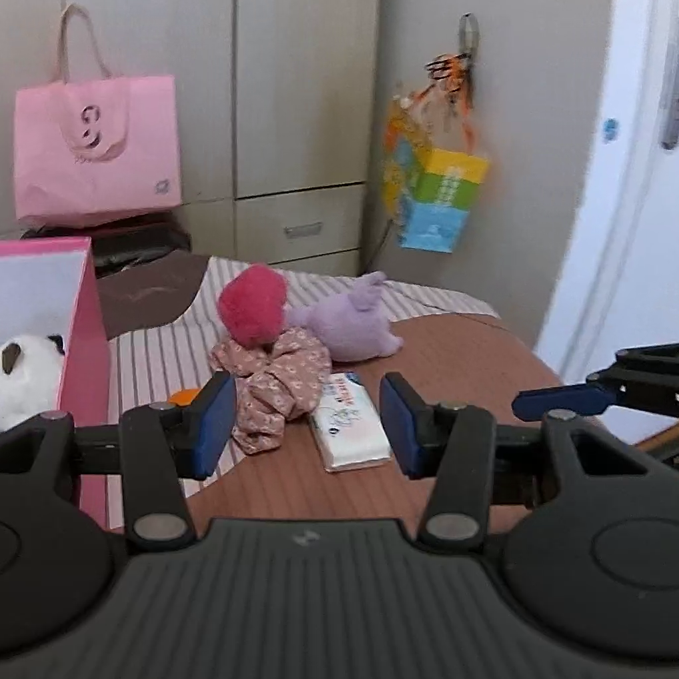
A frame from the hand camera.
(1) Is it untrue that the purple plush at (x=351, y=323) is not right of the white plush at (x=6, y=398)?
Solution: yes
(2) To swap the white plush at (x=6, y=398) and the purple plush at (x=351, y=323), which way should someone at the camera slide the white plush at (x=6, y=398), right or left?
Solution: right
